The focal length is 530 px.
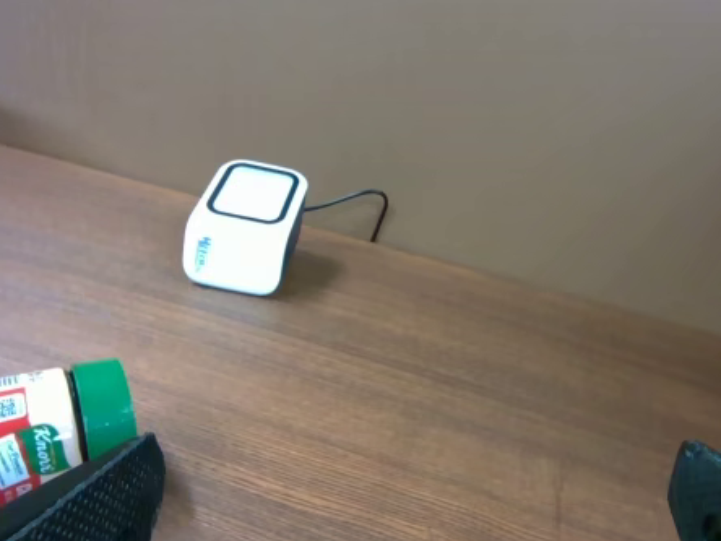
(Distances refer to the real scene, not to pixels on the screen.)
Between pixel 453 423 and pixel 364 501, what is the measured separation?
9.8 cm

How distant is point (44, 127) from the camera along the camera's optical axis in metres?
0.70

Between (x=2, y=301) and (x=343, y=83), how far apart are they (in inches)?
14.48

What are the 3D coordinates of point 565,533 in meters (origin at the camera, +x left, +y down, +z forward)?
(-0.123, 0.158, 0.302)

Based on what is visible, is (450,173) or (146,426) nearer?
(146,426)

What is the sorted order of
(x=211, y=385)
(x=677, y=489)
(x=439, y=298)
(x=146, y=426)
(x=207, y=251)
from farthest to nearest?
(x=439, y=298) > (x=207, y=251) > (x=211, y=385) > (x=146, y=426) > (x=677, y=489)

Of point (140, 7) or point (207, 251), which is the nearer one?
point (207, 251)

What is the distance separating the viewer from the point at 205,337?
0.43 metres

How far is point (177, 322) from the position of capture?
0.44 metres

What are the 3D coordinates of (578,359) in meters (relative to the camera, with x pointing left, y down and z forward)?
(-0.205, 0.084, 0.474)

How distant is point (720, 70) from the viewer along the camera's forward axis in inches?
18.15

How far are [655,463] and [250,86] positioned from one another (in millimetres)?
540

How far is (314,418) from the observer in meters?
0.36

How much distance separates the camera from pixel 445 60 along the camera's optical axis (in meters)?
0.53

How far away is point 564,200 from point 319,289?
0.28m

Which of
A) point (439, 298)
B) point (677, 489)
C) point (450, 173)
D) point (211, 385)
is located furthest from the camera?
point (450, 173)

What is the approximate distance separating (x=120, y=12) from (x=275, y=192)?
0.30m

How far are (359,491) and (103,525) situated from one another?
0.825 ft

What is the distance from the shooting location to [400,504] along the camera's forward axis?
1.010 feet

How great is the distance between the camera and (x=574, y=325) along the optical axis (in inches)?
20.89

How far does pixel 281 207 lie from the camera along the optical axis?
1.642 feet

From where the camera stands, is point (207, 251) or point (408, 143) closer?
point (207, 251)

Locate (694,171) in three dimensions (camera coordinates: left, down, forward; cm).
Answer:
(-34.1, -10.2, 50.3)
